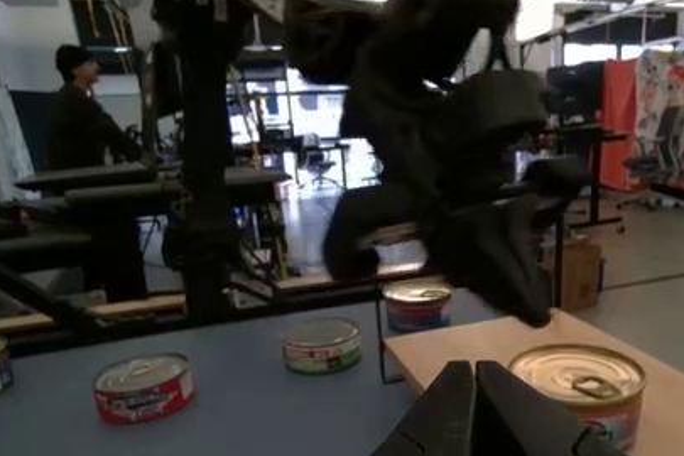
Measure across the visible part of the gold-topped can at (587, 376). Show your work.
Real size ≈ 8.2 cm
Opposite edges: (544, 346), (639, 413)
Size in pixels = sqrt((639 - 544)^2 + (413 - 346)^2) = 116 px
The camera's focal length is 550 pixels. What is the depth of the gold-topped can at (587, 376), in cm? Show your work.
Depth = focal length * real size / size in pixels = 550 * 8.2 / 116 = 38.9 cm
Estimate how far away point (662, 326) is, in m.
2.679
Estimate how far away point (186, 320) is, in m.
0.715
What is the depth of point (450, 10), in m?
0.312
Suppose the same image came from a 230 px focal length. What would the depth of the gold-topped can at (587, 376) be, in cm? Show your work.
Depth = focal length * real size / size in pixels = 230 * 8.2 / 116 = 16.3 cm
